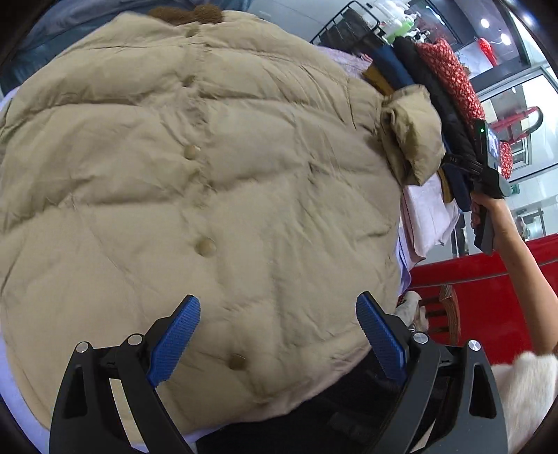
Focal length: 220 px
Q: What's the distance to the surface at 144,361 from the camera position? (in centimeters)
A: Approximately 5.6 centimeters.
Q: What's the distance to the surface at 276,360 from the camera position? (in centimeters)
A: Approximately 18.0 centimeters.
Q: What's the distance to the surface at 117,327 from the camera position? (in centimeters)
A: Approximately 12.3 centimeters.
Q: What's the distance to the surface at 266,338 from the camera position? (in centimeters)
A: Approximately 18.3 centimeters.
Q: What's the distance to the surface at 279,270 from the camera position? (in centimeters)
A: Approximately 20.9 centimeters.
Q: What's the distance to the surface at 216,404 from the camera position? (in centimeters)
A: Approximately 14.0 centimeters.
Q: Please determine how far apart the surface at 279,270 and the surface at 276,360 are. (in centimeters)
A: roughly 9.0 centimeters
